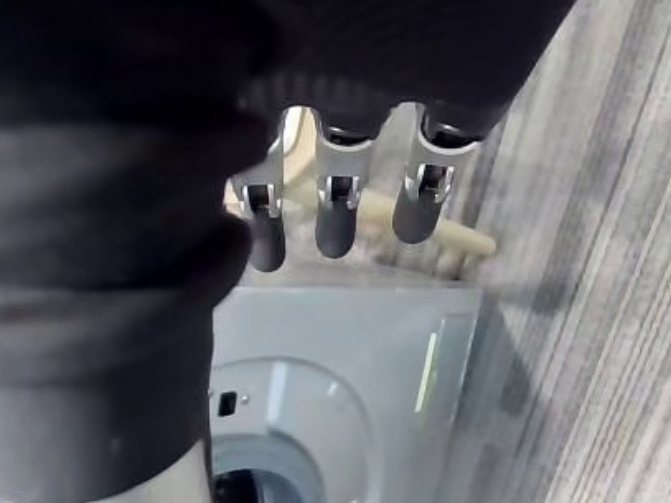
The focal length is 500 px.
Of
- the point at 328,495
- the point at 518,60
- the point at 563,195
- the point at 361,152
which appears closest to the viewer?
the point at 518,60

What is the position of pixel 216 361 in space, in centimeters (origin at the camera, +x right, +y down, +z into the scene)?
(-7.7, 7.2, 31.6)

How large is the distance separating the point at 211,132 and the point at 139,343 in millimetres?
23

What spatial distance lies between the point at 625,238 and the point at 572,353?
0.14 m

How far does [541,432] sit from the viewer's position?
0.58 m

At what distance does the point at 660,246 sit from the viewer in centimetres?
51.3

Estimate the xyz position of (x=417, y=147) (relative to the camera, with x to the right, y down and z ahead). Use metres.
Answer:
(0.023, -0.028, 0.141)

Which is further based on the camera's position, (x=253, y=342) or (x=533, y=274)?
(x=533, y=274)

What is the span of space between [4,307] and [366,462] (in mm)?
483

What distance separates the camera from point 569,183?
567mm

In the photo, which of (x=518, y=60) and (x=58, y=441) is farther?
(x=518, y=60)

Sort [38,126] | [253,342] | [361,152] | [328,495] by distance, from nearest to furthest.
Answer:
[38,126] < [361,152] < [253,342] < [328,495]

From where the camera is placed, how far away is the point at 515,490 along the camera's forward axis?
593 millimetres

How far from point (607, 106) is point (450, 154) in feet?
1.65

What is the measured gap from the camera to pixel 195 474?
0.07m

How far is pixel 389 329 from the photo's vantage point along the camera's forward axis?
1.533 ft

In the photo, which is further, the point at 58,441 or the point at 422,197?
the point at 422,197

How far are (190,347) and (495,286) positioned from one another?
1.956 ft

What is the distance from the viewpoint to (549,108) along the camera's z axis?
0.58 m

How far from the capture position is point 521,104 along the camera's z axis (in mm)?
601

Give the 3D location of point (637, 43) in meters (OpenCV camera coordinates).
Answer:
(0.309, -0.211, 0.534)

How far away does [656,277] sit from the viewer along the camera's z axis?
51.4 centimetres

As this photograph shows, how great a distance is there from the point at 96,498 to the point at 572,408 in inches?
23.73
